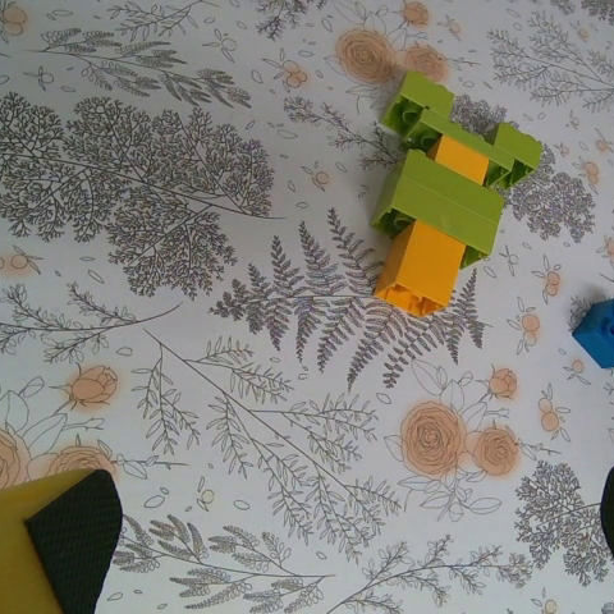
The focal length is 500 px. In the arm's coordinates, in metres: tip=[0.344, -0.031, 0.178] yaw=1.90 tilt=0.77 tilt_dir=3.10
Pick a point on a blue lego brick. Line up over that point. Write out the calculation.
Blue lego brick: pixel (610, 335)
Going straight down, the gripper lands at: (246, 460)
Error right in the picture ≈ 0.217 m
Error up in the picture ≈ 0.070 m
Picture right, in the arm's axes = (cos(yaw), sin(yaw)) = (cos(1.90), sin(1.90)) = (-0.323, 0.946)
Picture up, in the arm's axes = (-sin(yaw), cos(yaw)) = (-0.946, -0.323)
Move = error right * picture right + error up * picture up = 0.217 * (-0.323, 0.946) + 0.070 * (-0.946, -0.323) = (-0.136, 0.183) m
New position = tip + move = (0.344, -0.031) + (-0.136, 0.183) = (0.208, 0.152) m
Length of the move = sqrt((-0.136)^2 + 0.183^2) = 0.228 m
Lined up to begin with (within 0.02 m)? 0.228 >= 0.02, so no
